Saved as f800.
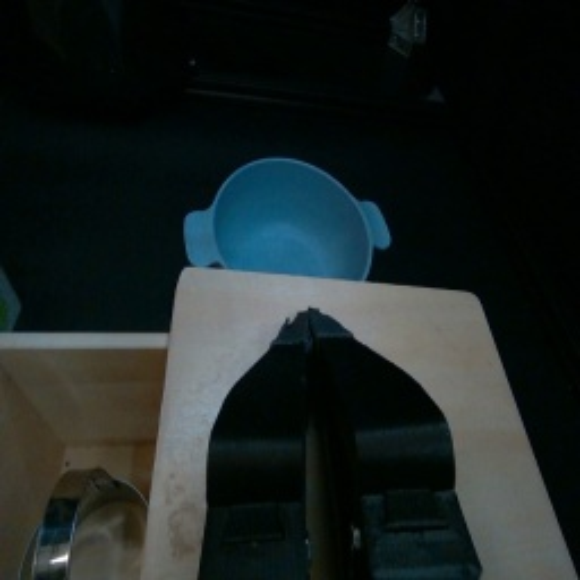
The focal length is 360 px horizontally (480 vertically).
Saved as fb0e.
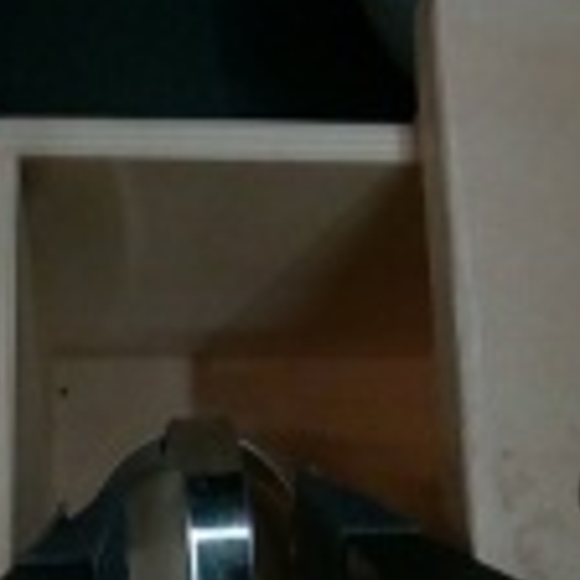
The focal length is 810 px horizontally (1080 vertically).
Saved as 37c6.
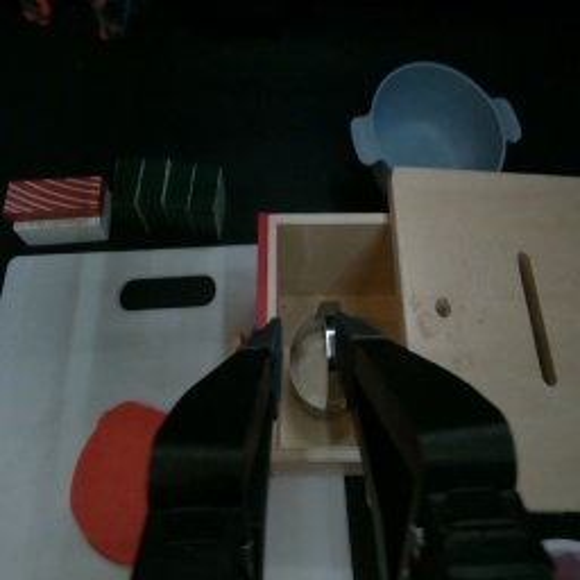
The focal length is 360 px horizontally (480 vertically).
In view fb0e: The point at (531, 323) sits 0.126 meters from the camera.
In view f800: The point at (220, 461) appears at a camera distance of 0.070 meters.
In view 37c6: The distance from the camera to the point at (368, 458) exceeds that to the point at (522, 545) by 0.045 meters.
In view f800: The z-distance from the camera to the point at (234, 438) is 0.072 meters.
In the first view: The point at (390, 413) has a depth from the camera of 0.077 meters.
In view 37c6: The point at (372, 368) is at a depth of 0.097 meters.
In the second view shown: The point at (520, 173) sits 0.133 meters from the camera.
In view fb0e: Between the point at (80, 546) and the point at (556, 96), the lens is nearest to the point at (80, 546).
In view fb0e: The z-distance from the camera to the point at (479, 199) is 0.130 meters.
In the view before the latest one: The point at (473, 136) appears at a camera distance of 0.133 meters.
